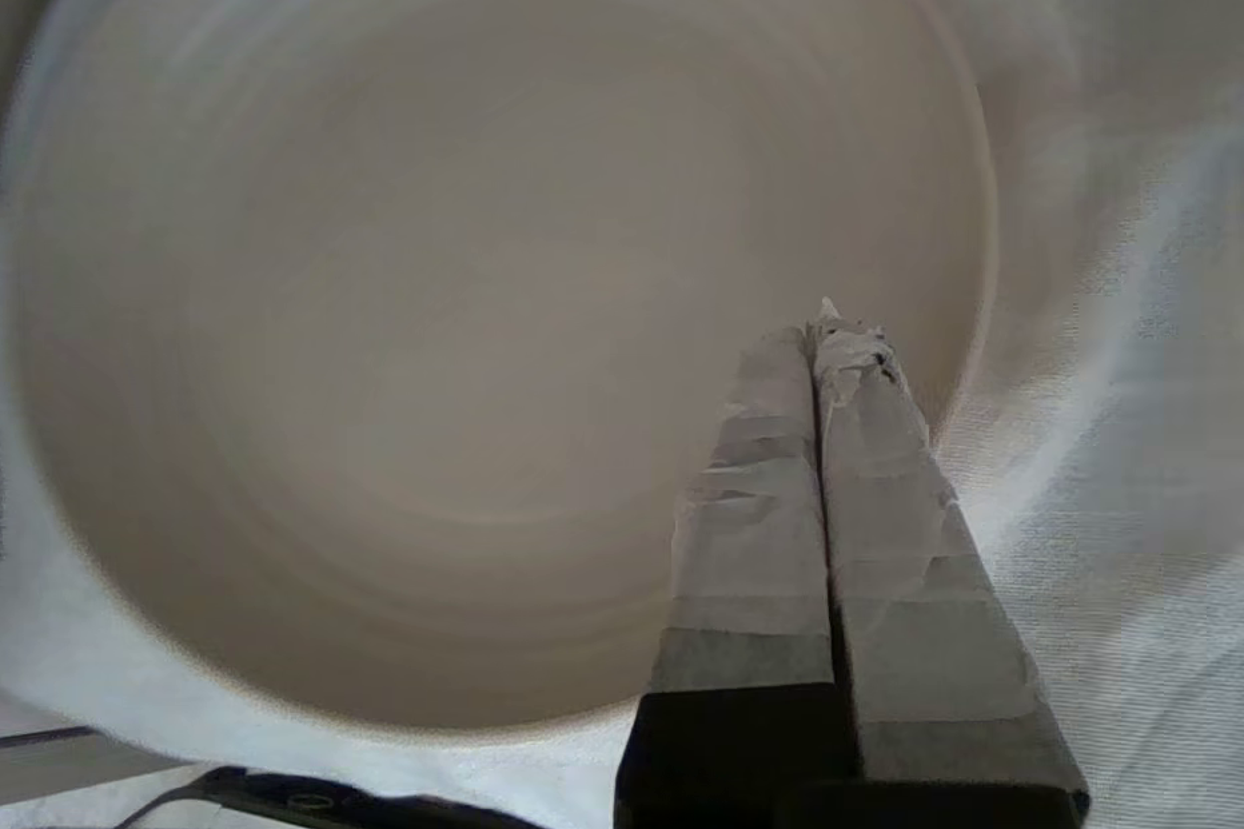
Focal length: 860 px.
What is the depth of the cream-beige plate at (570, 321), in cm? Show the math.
Real span ≈ 20.9 cm
Edges: (12, 321), (980, 321)
Apparent span = 980 - 12 = 968 px
Depth = focal length × real span / apparent span = 860 × 20.9 / 968 = 18.6 cm
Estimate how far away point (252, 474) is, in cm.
18.8
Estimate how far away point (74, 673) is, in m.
0.194
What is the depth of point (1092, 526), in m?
0.167
